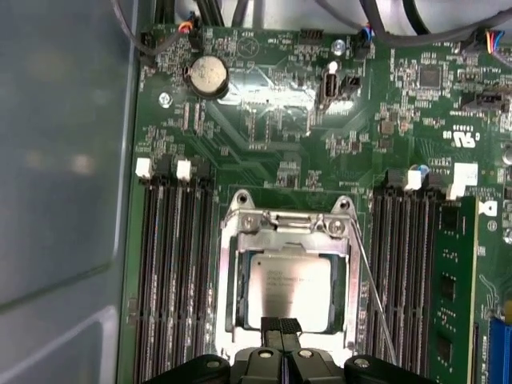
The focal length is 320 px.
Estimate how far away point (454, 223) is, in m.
0.15
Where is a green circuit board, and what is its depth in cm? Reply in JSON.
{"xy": [266, 142], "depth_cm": 17.5}
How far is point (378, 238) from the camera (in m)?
0.17
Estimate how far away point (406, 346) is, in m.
0.17
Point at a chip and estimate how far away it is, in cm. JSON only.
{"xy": [429, 74], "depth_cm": 17.5}
